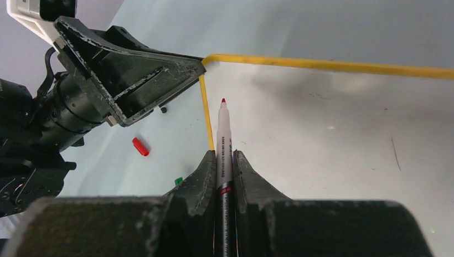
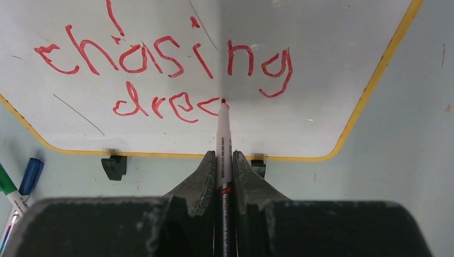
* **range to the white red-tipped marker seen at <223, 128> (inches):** 6.2
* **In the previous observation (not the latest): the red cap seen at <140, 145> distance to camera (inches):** 17.3
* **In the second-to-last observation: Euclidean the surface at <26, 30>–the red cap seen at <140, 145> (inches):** 14.5
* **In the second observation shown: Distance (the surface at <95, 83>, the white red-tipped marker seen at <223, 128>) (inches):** 4.3
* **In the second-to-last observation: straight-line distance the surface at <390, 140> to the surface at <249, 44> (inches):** 11.8
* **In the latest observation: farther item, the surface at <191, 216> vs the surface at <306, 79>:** surface at <306, 79>
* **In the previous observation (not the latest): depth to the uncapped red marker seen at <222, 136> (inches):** 5.7
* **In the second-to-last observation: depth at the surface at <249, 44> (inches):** 16.8
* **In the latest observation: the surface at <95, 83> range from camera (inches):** 7.2
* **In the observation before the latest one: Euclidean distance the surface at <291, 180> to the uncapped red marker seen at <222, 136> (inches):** 5.5
